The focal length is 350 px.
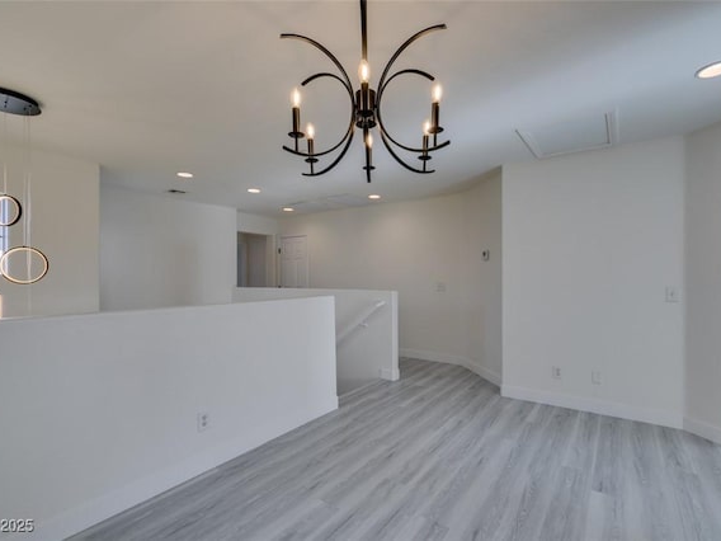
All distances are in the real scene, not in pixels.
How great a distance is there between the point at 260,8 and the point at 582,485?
3184 mm

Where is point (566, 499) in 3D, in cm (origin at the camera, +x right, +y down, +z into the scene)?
(123, 136, 203)

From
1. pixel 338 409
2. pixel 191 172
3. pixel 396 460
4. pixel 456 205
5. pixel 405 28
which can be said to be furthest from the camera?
pixel 456 205

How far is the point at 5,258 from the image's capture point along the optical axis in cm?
293

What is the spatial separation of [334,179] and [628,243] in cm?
323

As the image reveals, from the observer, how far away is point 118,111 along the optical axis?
257cm

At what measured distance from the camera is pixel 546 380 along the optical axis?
358 centimetres

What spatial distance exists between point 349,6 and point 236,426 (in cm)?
266

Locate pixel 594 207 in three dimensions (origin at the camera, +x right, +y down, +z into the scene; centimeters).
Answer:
(230, -61, 334)

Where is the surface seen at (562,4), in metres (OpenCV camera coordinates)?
(0.89, -1.17, 1.51)

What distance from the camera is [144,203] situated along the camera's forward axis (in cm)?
515

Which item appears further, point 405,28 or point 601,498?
point 601,498

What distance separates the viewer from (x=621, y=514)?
6.25 ft

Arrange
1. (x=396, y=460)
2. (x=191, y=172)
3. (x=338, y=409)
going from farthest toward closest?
1. (x=191, y=172)
2. (x=338, y=409)
3. (x=396, y=460)

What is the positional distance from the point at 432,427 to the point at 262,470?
1454 millimetres

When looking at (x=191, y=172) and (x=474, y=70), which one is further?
(x=191, y=172)

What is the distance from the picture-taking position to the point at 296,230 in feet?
23.6

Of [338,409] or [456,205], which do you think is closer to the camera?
[338,409]

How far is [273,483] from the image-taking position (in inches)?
87.1

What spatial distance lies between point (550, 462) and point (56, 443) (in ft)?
9.70

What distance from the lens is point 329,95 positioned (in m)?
2.31

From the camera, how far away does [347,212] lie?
6.45 meters

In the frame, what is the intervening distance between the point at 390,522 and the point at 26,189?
4.15 meters
